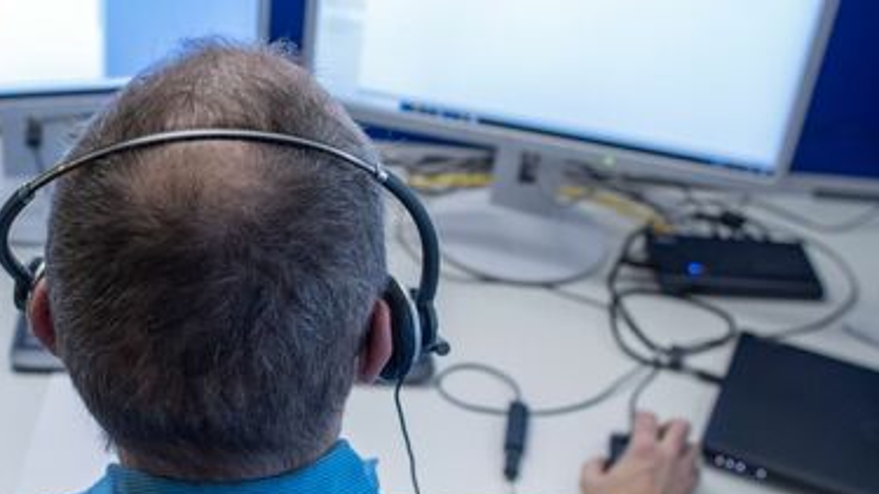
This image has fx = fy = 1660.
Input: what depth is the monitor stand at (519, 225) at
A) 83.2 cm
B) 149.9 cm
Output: B)
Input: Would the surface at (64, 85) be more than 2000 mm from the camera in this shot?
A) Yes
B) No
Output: B)
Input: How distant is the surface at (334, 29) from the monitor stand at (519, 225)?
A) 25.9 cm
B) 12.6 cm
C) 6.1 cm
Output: A)
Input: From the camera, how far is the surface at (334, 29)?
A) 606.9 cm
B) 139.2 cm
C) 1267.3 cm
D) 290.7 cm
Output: B)
